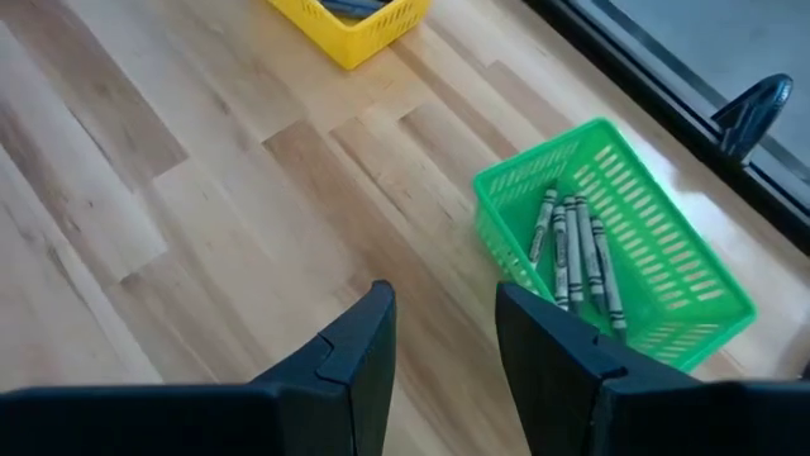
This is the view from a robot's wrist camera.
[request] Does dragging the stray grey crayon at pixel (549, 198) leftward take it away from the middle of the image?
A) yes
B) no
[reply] B) no
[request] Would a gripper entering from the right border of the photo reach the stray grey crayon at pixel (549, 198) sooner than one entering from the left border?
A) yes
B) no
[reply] A) yes
